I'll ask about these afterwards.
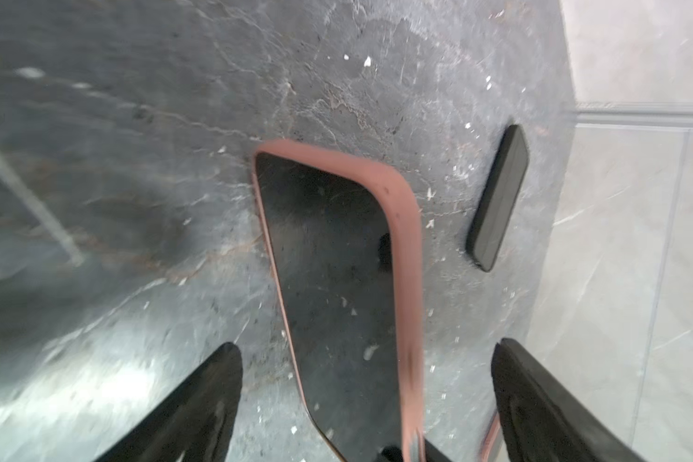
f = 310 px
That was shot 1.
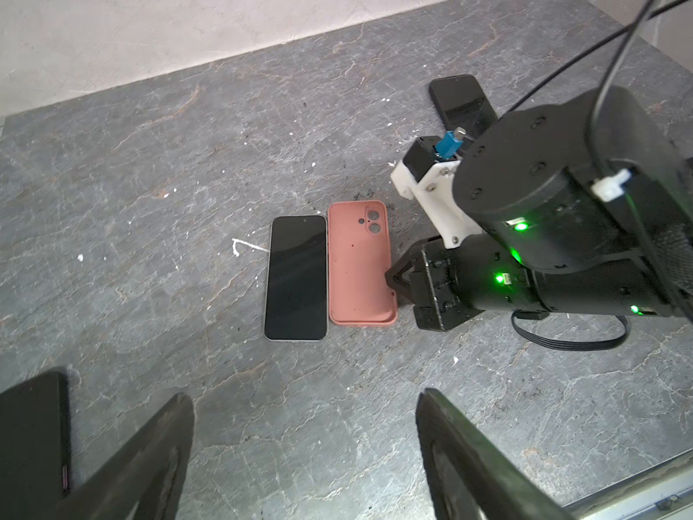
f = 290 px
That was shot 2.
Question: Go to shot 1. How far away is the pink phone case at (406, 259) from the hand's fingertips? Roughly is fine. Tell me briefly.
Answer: 36 mm.

